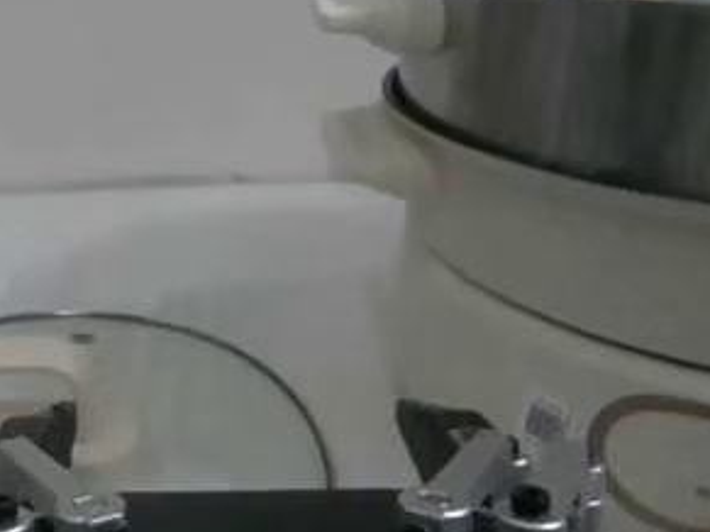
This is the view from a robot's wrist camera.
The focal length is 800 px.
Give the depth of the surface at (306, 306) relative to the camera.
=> 49.4cm.
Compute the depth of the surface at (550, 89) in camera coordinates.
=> 26.8cm.
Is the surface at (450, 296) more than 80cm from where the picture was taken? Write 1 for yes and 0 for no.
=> 0
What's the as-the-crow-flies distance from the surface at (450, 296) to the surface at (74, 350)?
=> 15.4cm.
